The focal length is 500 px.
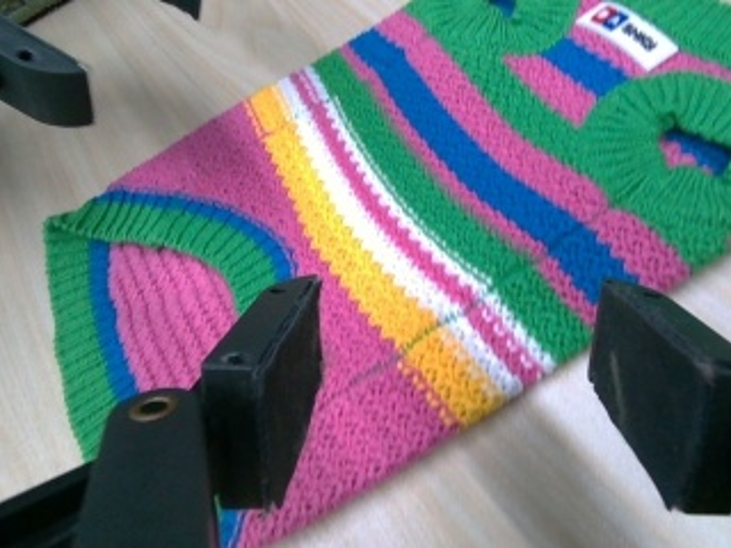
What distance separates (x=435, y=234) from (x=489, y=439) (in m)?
0.066

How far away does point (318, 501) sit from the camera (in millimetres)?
133

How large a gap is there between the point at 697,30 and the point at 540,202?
0.092 meters

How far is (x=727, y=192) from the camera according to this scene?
0.138 meters

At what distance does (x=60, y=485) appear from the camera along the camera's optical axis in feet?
0.214

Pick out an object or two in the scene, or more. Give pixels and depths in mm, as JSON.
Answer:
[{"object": "sweater", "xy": [474, 172], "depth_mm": 168}]

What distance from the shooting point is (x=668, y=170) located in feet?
0.482

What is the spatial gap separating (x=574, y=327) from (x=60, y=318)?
0.181 m

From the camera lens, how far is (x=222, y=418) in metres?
0.070

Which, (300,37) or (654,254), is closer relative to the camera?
(654,254)

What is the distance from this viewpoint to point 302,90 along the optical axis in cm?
21.1

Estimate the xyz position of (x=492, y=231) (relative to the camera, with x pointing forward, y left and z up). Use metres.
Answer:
(0.155, -0.040, 0.013)

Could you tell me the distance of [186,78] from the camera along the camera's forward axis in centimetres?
24.9

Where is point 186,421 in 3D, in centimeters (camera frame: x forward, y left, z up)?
(6.4, 2.2, -1.9)

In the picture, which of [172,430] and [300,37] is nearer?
[172,430]

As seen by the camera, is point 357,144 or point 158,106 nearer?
point 357,144

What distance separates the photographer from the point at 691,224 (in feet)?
0.445

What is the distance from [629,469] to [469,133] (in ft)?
0.387
